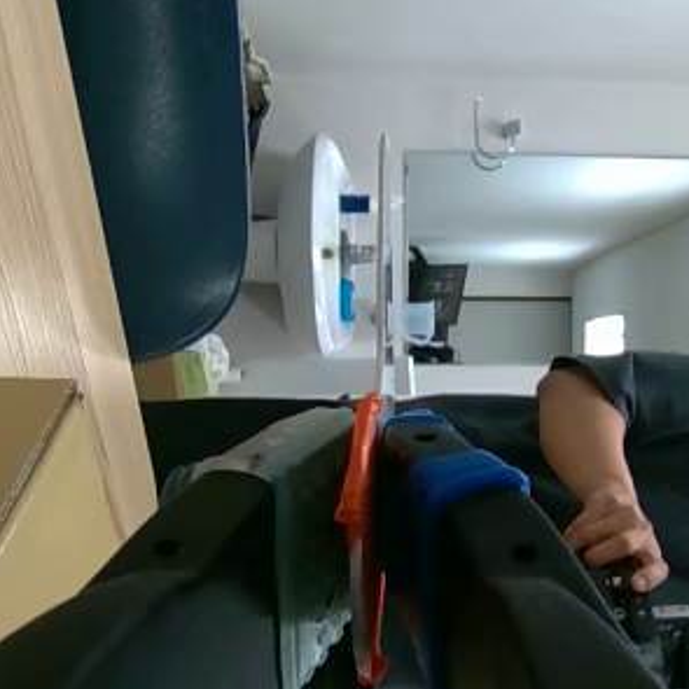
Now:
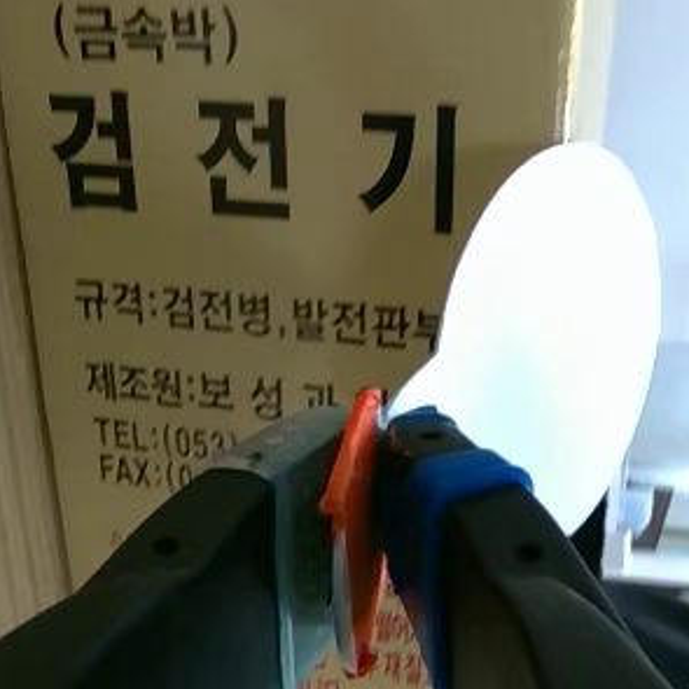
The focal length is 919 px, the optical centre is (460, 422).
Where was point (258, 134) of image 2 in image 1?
out of view
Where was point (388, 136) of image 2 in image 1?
out of view
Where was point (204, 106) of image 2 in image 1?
out of view
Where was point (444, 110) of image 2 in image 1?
out of view
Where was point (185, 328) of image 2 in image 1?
out of view
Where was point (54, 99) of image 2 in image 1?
out of view
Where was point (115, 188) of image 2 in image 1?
out of view
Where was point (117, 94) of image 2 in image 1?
out of view
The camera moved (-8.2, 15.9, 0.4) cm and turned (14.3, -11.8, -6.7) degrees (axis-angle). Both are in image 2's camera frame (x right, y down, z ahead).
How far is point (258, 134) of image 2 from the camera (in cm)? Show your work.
Same point in image 1: out of view, so can't triangulate
Depth ≈ 15.3 cm
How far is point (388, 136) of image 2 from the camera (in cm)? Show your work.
Same point in image 1: out of view, so can't triangulate
Depth ≈ 14.8 cm
